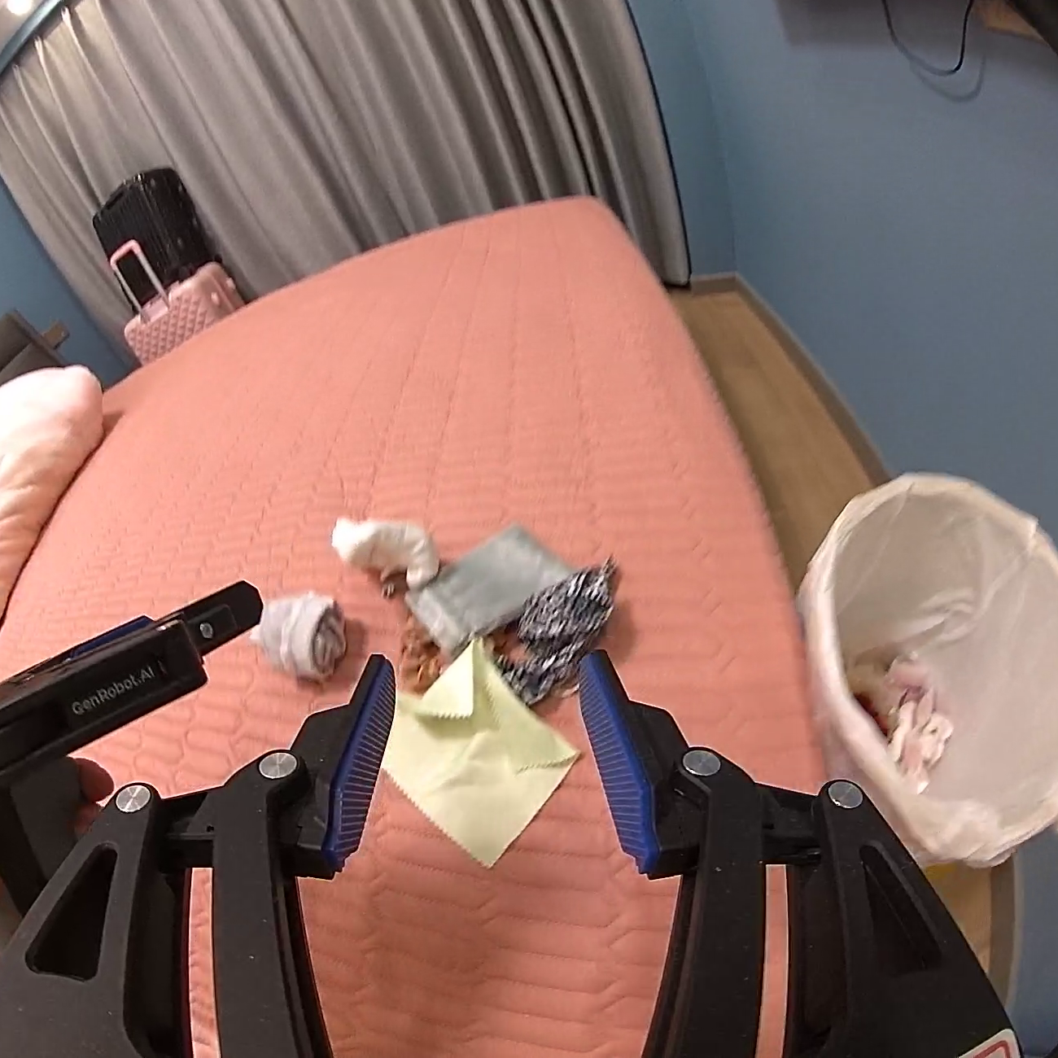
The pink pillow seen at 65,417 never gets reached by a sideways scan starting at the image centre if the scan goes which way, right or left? Right
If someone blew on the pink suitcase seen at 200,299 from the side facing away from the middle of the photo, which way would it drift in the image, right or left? Right
